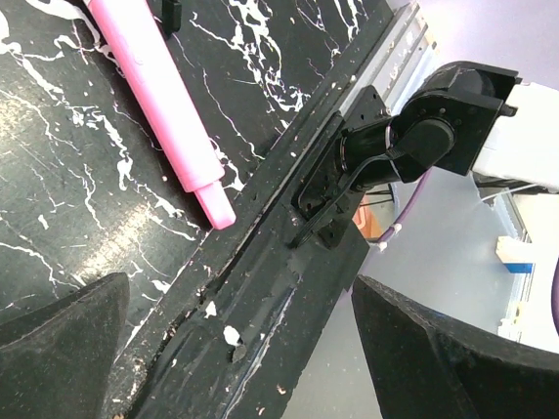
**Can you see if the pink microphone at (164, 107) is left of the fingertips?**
Yes.

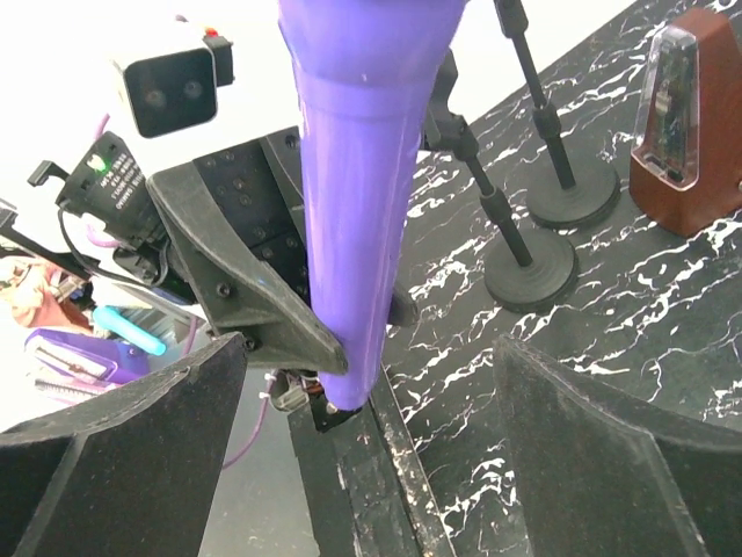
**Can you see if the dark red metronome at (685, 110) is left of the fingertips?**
No.

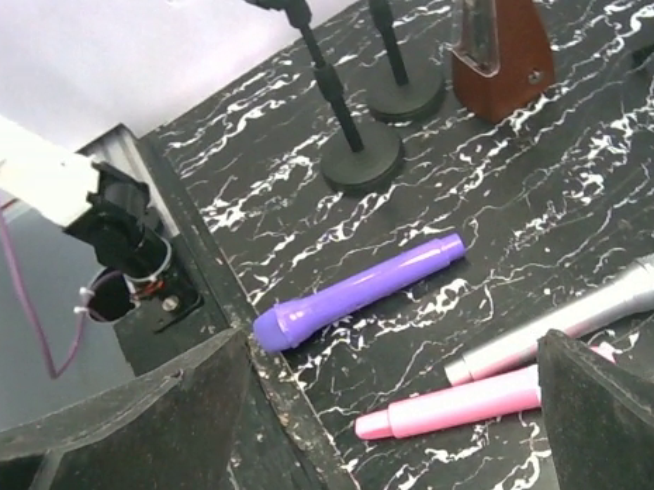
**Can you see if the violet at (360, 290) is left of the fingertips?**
Yes.

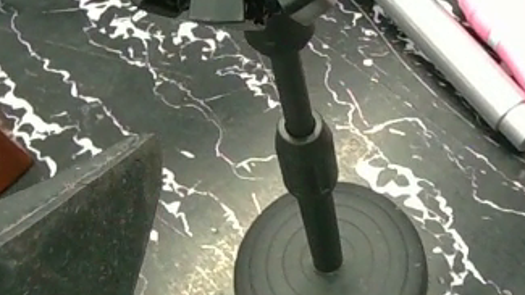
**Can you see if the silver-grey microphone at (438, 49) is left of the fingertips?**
No.

